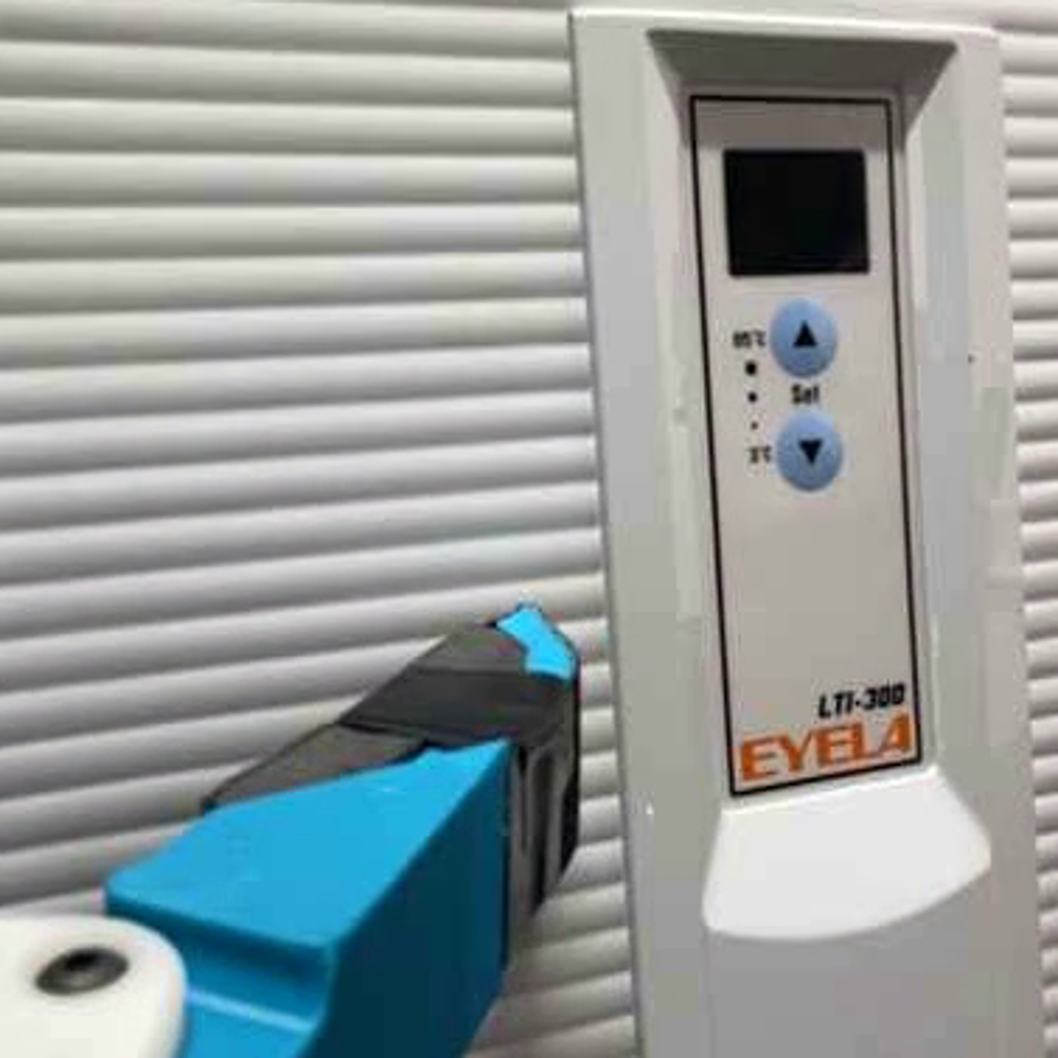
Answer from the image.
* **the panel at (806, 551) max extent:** 120 mm
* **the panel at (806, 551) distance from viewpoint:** 225 mm
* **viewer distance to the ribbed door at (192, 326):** 187 mm
